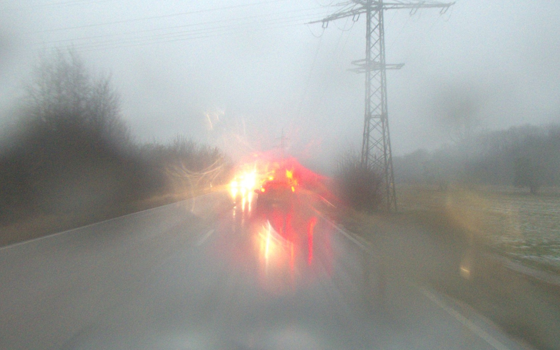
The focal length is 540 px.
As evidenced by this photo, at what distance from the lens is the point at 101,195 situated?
3158 cm

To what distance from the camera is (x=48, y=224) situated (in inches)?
608

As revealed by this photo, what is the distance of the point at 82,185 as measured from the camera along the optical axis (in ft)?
94.8

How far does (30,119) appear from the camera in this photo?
23485mm

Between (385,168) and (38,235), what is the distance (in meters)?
19.3

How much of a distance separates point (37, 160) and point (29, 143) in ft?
2.57

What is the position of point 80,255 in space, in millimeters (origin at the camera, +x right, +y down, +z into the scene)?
(-3836, 1490, 10407)

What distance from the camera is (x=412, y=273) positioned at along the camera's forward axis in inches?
359

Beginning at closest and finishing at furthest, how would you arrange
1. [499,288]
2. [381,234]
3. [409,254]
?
1. [499,288]
2. [409,254]
3. [381,234]

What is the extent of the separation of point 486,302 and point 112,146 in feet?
95.8

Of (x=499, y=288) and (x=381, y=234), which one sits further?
(x=381, y=234)

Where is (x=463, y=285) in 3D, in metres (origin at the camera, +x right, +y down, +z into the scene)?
(2.64, 1.51, 7.73)

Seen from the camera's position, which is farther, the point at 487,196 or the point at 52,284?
the point at 487,196

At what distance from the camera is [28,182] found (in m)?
22.5

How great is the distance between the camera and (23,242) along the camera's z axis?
1215 centimetres

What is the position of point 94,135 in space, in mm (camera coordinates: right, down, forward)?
(-11094, -2262, 32237)

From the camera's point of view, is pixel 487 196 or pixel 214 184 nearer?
pixel 487 196

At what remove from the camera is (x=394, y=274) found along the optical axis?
917cm

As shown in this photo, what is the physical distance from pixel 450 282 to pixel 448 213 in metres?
1.06

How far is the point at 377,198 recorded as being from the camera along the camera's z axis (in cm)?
2948

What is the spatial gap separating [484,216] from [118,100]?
31.5 meters

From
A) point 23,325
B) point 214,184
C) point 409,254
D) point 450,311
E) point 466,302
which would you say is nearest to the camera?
point 23,325

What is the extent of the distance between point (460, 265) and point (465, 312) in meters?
2.29
